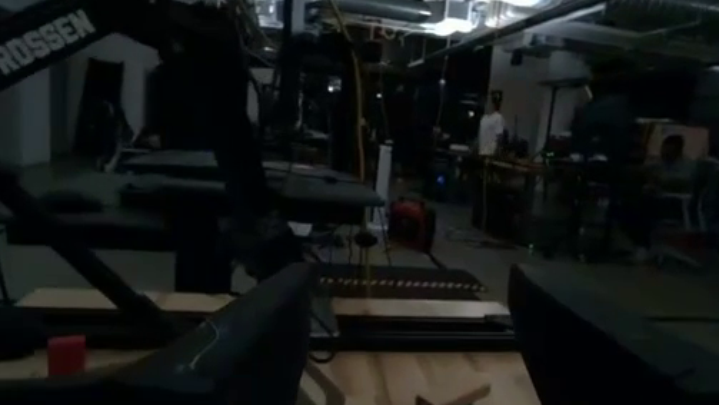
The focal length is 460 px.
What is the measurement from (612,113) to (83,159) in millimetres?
5198

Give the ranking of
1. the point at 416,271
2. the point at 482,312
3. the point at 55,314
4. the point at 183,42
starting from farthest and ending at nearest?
the point at 416,271
the point at 482,312
the point at 55,314
the point at 183,42

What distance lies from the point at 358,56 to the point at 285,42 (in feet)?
0.907

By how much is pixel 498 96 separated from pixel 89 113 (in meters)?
4.278

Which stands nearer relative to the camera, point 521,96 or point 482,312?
point 482,312

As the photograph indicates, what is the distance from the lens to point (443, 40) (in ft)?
17.141

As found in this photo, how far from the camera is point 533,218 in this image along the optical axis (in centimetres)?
468.5

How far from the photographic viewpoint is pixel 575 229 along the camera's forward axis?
450.0cm

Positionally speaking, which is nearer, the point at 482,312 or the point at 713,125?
the point at 482,312

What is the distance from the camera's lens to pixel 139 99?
4682mm

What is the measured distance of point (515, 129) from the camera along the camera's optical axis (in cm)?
513.5

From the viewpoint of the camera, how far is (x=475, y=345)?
25.35 inches

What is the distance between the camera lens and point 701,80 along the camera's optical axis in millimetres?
4793

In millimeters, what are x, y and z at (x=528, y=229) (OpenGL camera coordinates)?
(1732, -279, -4706)

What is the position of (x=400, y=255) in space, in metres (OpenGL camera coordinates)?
(0.344, -0.434, -3.808)

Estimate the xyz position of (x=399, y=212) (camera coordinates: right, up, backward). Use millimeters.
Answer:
(340, -84, -3902)

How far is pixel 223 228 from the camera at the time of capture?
1.883 feet

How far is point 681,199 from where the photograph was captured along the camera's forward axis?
14.793ft

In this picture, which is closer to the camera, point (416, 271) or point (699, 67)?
point (416, 271)

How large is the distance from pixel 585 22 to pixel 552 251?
98.70 inches

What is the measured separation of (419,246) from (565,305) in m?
3.808

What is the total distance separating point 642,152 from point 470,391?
486.9 centimetres

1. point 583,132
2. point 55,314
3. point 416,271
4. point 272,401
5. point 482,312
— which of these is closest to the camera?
point 272,401
